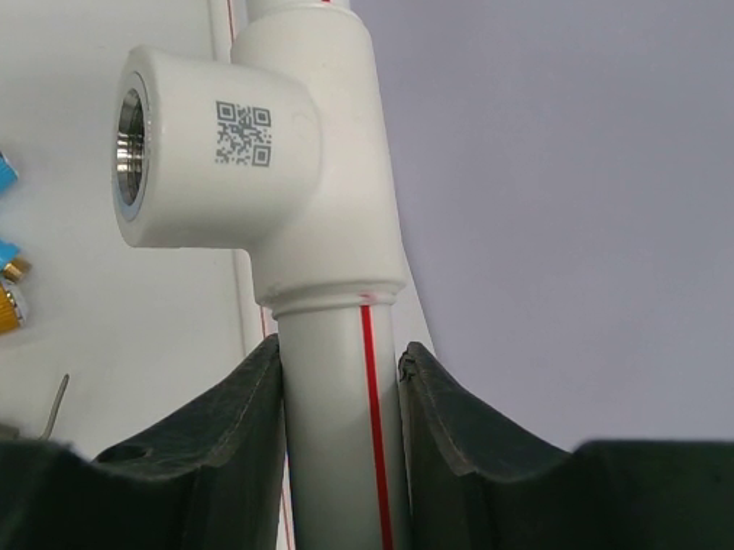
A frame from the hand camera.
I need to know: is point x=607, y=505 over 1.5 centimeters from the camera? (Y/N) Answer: Y
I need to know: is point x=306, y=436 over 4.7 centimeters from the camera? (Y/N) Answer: Y
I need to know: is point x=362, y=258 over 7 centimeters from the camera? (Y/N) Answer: Y
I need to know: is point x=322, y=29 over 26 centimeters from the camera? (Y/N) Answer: N
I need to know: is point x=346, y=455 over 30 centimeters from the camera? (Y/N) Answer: N
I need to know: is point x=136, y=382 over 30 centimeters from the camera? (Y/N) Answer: Y
